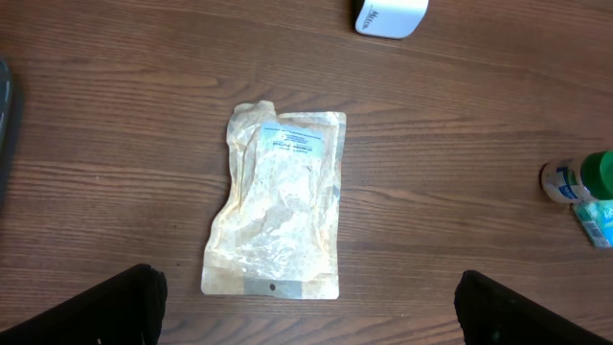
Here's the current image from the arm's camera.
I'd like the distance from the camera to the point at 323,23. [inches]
Roughly 17.2 inches
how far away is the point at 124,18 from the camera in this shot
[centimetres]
Roughly 37.4 centimetres
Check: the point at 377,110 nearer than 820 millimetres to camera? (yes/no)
Yes
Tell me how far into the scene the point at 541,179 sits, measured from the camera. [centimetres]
Roughly 48.2 centimetres
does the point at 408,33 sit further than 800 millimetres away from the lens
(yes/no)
No
